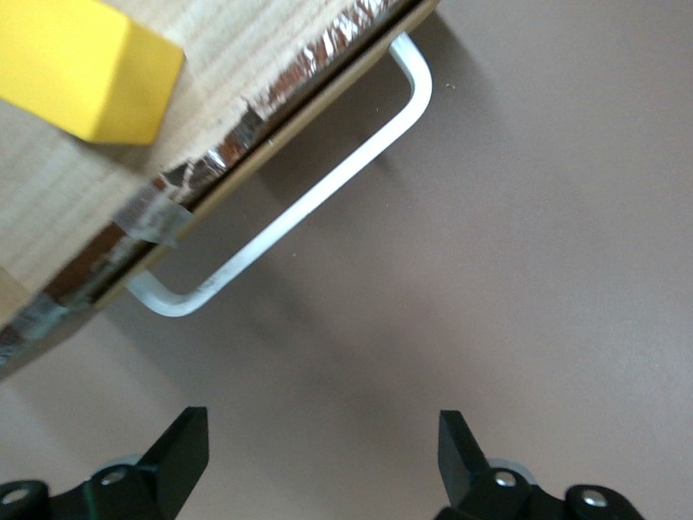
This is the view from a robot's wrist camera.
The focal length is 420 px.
Determine whether the surface at x=622, y=171 is positioned farther from the camera than the surface at x=255, y=256. Reply YES or NO.
Answer: YES
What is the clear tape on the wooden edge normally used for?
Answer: Sticking things together
please estimate depth for the handle at x=293, y=212
Report lengths in meters.
Answer: 0.188 m
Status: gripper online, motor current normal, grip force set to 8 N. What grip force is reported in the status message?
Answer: 8 N
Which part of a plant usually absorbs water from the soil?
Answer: The roots
Is the surface at x=498, y=137 or is the surface at x=575, y=503 the farther one from the camera?
Answer: the surface at x=498, y=137
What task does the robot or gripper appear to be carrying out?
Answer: The gripper appears to be approaching a handle, perhaps to pull or push it.
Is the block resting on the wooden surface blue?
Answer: No, the block is yellow.
The surface at x=488, y=452: less than 0.2 m from camera? Reply YES or NO.
Answer: NO
